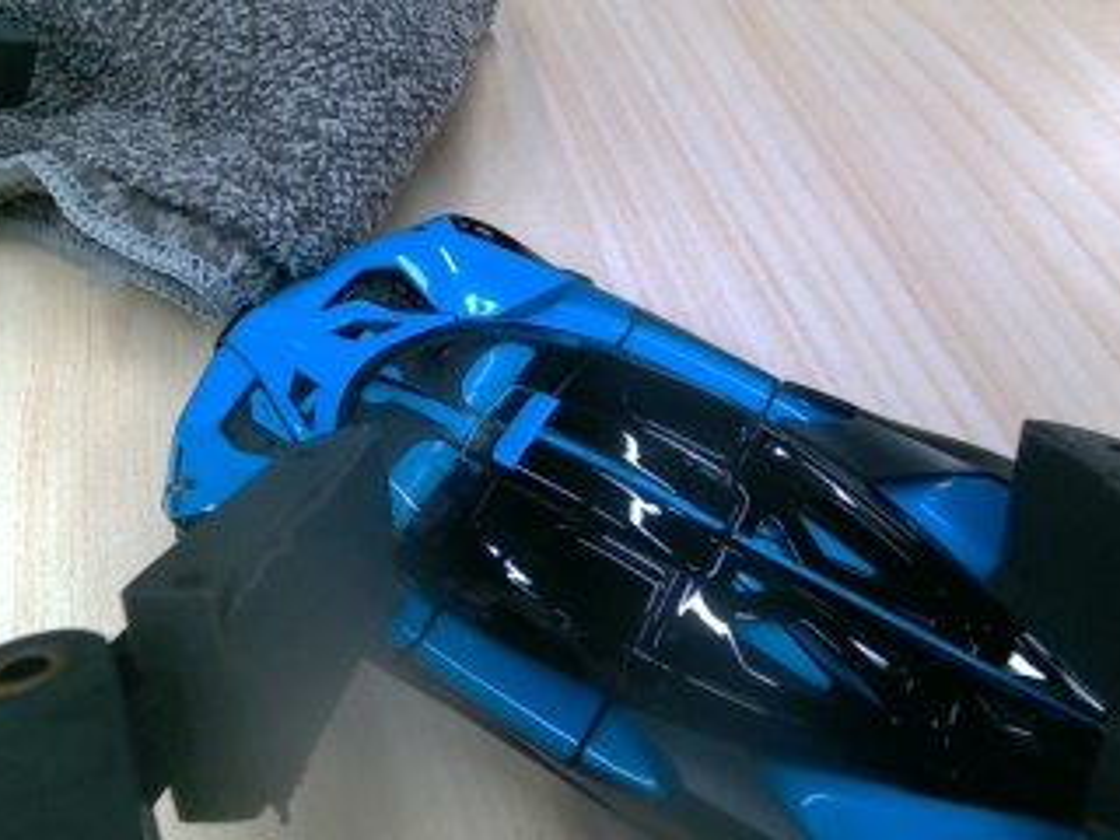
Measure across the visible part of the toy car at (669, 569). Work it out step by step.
Physical span ≈ 13.1 cm
Opposite edges: (210, 363), (1094, 760)
Span in pixels = √((1094 - 210)² + (760 - 363)²) = 969 px
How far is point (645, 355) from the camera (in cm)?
11.1
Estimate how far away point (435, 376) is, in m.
0.11
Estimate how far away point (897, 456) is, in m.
0.10
